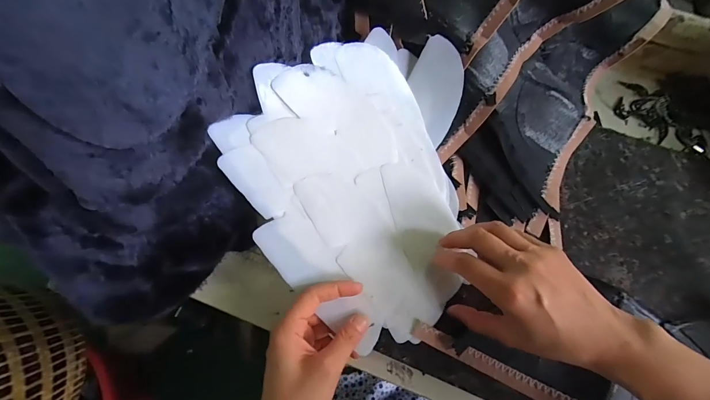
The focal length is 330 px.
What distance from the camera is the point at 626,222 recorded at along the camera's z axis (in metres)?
0.375

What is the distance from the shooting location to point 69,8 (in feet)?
0.777

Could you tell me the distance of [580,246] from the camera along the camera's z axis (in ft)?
1.193

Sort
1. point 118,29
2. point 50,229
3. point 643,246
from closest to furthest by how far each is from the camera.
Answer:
point 118,29 < point 50,229 < point 643,246

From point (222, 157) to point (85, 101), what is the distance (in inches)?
4.15

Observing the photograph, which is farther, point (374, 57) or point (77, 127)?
point (374, 57)

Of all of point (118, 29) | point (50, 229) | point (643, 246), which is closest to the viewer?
point (118, 29)

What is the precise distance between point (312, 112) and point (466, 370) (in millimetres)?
293

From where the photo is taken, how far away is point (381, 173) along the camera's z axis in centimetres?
35.4

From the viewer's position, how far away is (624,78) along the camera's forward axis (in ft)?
1.581

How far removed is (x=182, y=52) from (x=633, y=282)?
0.479 metres

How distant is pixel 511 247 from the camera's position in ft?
0.918

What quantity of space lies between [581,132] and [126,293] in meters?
0.525

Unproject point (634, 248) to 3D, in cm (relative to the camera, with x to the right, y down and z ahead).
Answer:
(30.8, 5.3, 36.4)

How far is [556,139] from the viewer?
0.393 m

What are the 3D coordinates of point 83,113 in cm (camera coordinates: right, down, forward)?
(-21.1, -6.7, 25.7)

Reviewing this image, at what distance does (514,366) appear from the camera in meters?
0.317

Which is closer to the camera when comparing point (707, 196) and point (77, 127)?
point (77, 127)

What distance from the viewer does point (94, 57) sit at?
0.813ft

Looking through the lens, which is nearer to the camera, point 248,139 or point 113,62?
point 113,62

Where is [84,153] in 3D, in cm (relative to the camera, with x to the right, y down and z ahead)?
(-22.1, -3.8, 27.0)

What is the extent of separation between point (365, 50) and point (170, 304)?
12.92 inches
